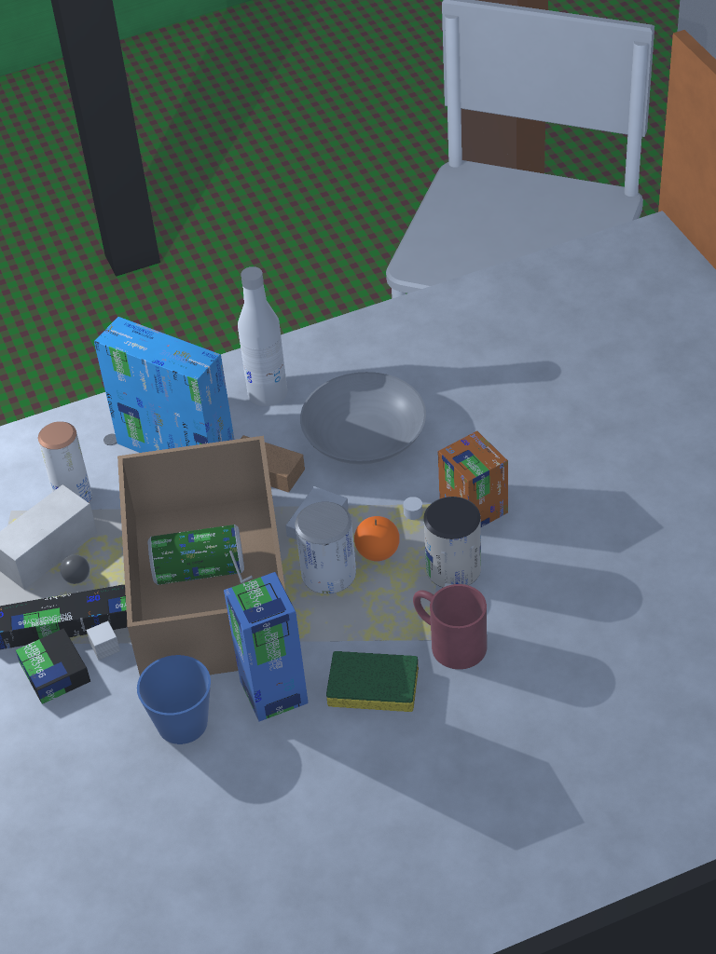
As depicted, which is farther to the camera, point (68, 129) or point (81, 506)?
point (68, 129)

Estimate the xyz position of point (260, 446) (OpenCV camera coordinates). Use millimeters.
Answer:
(-132, -41, 2372)

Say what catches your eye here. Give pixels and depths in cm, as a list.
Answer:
- can (452, 541): 226.1 cm
- mug (456, 624): 228.7 cm

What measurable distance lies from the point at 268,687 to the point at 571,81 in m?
1.756

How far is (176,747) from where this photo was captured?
218.8cm

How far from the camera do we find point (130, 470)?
7.845 feet

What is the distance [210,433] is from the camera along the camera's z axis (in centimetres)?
243.1

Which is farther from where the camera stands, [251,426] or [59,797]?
[251,426]

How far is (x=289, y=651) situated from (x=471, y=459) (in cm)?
39.8

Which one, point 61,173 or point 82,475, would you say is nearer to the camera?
point 82,475

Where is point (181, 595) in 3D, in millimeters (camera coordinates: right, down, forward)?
(-237, 160, 2353)

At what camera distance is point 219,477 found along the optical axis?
2.424 metres

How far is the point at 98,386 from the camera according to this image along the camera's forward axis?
3986mm

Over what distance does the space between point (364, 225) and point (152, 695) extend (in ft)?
7.644

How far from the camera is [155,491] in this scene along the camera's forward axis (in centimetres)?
242.7

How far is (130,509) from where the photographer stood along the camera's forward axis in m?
2.381

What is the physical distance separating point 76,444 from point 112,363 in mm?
125

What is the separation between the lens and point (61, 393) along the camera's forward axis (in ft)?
13.046
